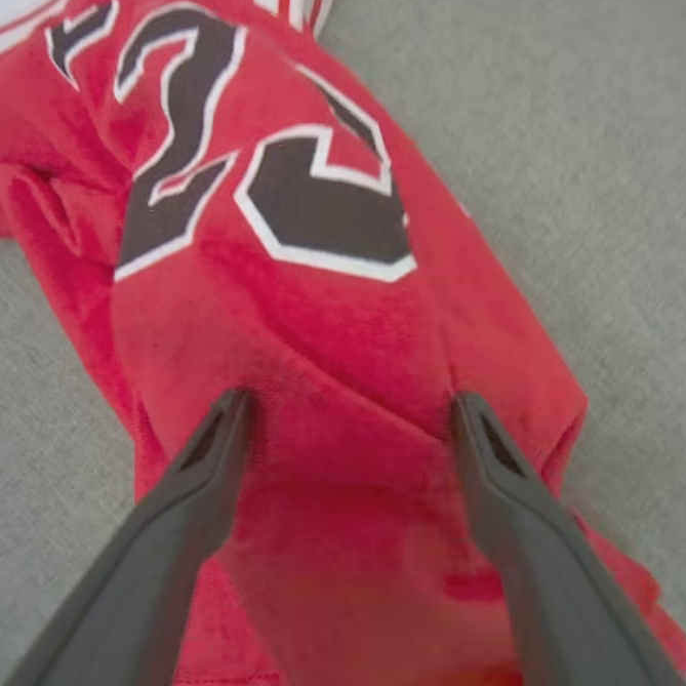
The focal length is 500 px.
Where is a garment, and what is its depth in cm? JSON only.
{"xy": [237, 223], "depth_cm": 9.3}
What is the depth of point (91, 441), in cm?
16.7
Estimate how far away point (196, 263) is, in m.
0.10
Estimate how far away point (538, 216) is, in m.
0.18
